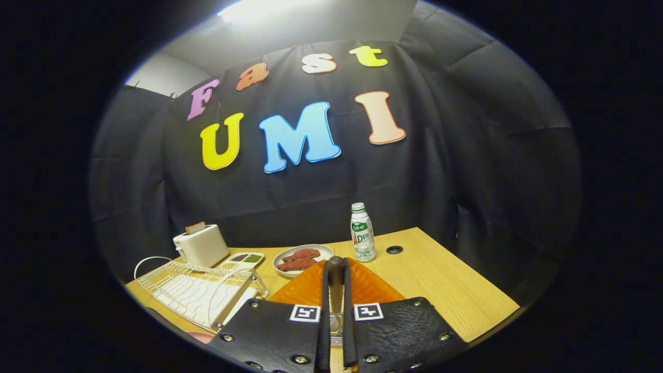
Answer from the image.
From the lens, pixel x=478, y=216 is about 19.1 in away.
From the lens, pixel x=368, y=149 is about 24.4 in away.
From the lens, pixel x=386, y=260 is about 16.4 in away.
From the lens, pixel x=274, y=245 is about 26.7 in away.
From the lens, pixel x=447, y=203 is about 24.2 in away.
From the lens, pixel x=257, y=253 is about 22.1 in away.
